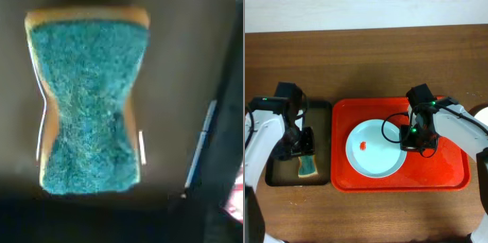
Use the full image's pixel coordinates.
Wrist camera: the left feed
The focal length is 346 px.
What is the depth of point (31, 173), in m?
0.21
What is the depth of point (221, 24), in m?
0.18
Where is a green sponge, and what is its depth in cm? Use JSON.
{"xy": [87, 102], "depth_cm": 16.1}
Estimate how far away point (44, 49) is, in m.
0.15
